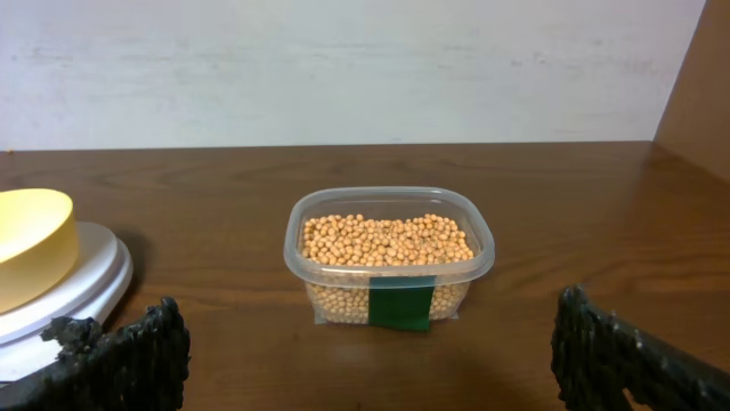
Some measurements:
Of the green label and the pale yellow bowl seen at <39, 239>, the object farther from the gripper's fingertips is the pale yellow bowl.
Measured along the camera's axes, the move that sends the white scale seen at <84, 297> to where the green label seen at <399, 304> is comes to 24.1 cm to the right, 0.1 cm down and 1.3 cm back.
